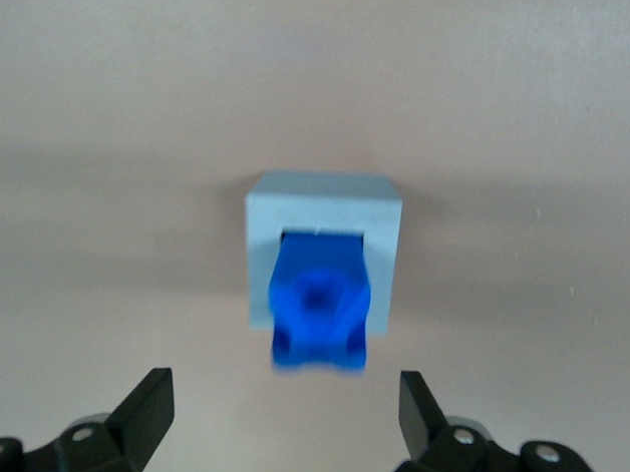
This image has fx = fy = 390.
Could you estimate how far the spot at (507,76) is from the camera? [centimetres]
It's roughly 26.9 centimetres from the lens.

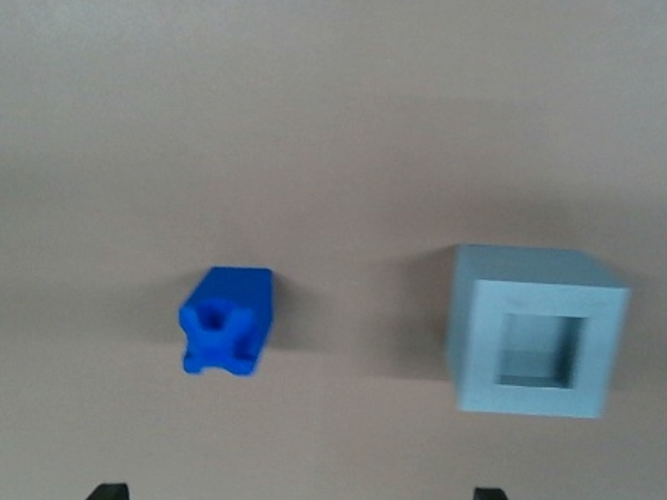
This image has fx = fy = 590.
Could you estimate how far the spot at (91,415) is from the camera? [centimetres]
It's roughly 47.0 centimetres from the lens.

